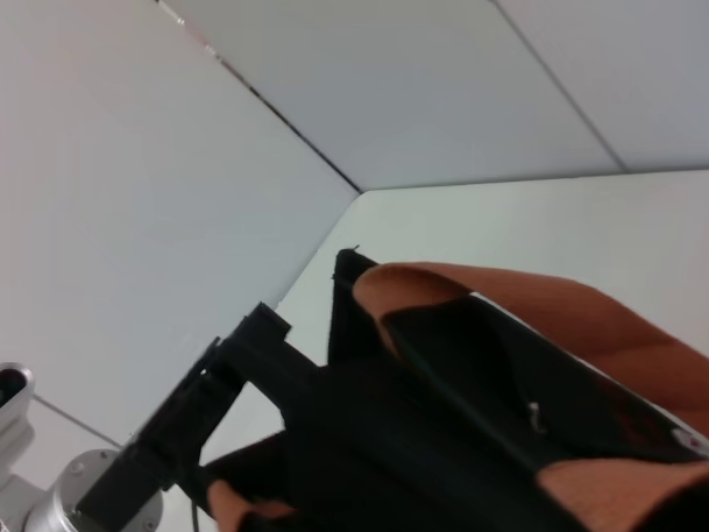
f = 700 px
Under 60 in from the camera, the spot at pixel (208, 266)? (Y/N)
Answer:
Y
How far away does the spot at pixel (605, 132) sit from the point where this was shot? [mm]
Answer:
491 mm
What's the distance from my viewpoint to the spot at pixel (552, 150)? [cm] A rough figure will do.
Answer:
55 cm
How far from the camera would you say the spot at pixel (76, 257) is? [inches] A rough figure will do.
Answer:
29 in
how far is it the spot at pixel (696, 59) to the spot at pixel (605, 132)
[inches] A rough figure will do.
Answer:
4 in
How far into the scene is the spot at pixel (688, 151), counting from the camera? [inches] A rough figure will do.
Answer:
18 in
